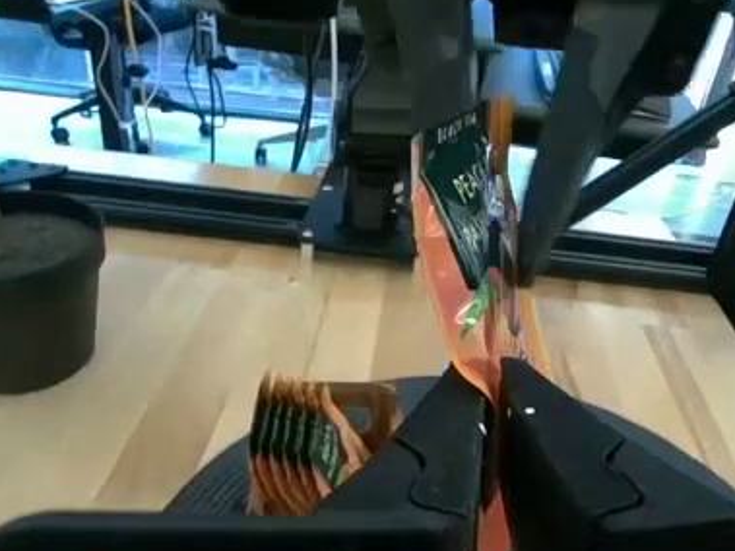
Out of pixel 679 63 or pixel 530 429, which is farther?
pixel 679 63

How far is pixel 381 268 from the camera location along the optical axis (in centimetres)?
60.5

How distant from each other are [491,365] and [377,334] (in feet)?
1.369

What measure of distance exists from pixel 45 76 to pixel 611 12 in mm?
3731

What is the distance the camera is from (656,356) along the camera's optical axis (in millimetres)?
509

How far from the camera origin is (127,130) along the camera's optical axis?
7.034 feet

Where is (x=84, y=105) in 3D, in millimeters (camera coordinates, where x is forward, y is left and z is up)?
(3086, 1316, 794)

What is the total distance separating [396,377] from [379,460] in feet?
1.322

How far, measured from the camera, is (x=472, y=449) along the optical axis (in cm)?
7.0

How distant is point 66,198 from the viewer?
0.463m

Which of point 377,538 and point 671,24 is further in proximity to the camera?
point 671,24

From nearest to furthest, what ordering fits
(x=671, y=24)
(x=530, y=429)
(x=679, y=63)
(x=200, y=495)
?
(x=530, y=429), (x=671, y=24), (x=679, y=63), (x=200, y=495)

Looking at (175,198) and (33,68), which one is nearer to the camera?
(175,198)

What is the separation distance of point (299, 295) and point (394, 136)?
0.161 m

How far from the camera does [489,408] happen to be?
0.086 metres

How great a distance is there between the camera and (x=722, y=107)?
507 millimetres

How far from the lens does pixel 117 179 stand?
0.684m

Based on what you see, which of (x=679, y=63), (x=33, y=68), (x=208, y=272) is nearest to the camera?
(x=679, y=63)

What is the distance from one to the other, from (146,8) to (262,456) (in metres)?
2.122

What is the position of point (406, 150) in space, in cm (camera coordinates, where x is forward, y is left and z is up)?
(56.3, -3.6, 11.2)

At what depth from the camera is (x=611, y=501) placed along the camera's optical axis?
0.058m

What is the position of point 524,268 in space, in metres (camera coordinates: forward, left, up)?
(0.131, -0.033, 0.001)

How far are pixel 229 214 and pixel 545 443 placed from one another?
604 mm
